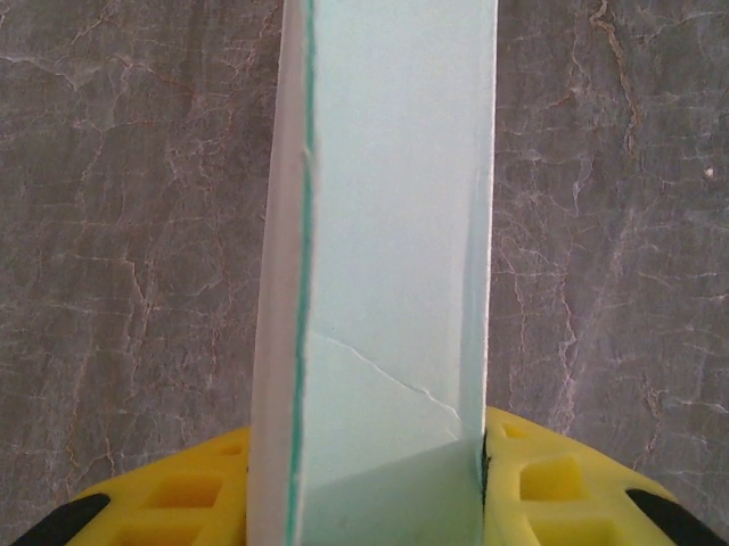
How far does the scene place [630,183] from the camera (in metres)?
0.185

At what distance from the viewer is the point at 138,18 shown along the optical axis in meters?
0.197

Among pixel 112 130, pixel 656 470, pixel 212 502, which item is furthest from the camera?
pixel 112 130

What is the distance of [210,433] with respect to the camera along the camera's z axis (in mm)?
174

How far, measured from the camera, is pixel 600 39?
0.193m

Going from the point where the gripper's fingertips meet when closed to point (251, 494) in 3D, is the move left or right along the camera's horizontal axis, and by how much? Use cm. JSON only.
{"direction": "left", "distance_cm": 1.7}

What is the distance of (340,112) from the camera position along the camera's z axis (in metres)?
0.074

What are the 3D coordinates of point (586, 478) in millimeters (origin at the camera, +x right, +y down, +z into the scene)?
(34, 30, 66)

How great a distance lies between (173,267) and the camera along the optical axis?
18.3cm

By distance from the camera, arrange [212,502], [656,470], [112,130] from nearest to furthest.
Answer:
[212,502] → [656,470] → [112,130]

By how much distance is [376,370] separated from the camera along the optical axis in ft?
0.237

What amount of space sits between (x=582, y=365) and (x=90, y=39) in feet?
0.822

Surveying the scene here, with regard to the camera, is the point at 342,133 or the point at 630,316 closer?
the point at 342,133

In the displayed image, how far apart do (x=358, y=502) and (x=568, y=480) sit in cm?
3.3

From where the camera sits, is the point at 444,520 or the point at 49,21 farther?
the point at 49,21

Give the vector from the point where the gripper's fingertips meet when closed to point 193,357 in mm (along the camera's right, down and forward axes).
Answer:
(-67, -1, 84)

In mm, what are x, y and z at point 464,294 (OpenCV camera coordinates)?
(18, 3, 77)

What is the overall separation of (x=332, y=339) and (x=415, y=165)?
1.28 inches

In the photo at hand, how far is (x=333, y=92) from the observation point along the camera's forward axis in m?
0.074

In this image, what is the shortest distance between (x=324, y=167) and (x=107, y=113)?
16.5 cm

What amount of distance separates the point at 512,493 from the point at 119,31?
231 mm

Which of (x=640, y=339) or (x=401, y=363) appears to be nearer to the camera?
(x=401, y=363)

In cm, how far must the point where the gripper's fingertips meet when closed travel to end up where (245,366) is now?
9.6

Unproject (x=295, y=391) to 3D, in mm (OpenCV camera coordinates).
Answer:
(-10, 18, 70)

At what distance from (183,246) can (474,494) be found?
15.2 cm

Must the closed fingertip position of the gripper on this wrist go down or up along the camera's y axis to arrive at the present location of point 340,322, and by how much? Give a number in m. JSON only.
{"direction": "up", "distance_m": 0.027}

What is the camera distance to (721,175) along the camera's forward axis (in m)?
0.184
